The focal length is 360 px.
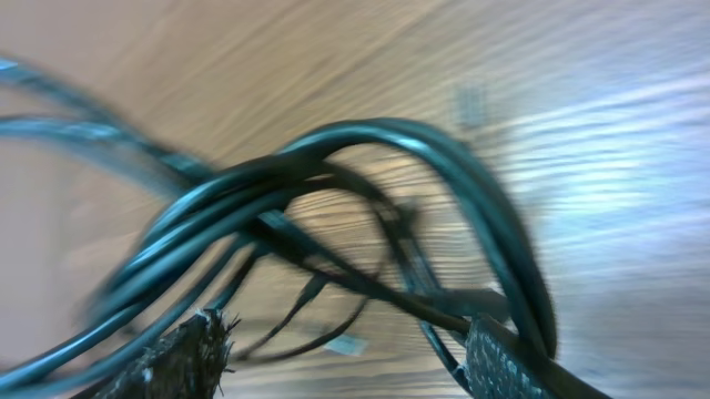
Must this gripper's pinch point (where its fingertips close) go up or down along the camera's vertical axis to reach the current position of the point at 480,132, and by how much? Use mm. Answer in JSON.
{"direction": "up", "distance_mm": 83}

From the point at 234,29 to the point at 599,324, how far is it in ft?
1.646

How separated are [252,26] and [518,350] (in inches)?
18.95

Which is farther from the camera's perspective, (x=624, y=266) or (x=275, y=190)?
(x=624, y=266)

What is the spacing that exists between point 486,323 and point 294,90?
1.158 feet

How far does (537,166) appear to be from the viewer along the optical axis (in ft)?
0.782

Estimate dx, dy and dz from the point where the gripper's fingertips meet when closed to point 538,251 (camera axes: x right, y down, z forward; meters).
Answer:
(0.121, 0.000, 0.138)

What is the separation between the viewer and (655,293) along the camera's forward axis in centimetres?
19.6

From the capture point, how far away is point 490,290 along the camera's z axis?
249mm

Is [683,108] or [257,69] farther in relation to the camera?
[257,69]

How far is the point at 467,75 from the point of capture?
0.274 metres

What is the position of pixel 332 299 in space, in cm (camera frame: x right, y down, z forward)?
(-1.8, 9.5, 33.3)

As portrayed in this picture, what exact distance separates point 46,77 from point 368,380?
93.9cm

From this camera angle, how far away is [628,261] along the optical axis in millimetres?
205

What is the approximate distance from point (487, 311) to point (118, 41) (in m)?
0.801

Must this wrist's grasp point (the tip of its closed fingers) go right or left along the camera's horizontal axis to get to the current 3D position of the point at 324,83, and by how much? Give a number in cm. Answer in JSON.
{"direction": "left", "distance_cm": 2.8}

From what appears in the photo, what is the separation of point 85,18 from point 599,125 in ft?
2.602

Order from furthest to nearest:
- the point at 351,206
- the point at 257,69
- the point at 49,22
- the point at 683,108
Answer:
the point at 49,22 > the point at 257,69 > the point at 351,206 > the point at 683,108

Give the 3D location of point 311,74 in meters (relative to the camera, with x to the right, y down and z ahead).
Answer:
(-0.043, -0.129, 0.378)

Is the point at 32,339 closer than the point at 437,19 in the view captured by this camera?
No

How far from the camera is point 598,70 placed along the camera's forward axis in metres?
0.223

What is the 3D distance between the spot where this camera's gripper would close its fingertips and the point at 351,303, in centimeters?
23.2

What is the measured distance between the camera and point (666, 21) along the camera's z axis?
205 millimetres

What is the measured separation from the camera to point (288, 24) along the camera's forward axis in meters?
0.410

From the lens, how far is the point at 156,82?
608 millimetres

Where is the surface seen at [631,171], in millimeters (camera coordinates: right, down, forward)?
(163, -15, 207)

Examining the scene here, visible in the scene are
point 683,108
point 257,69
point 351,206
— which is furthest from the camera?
point 257,69
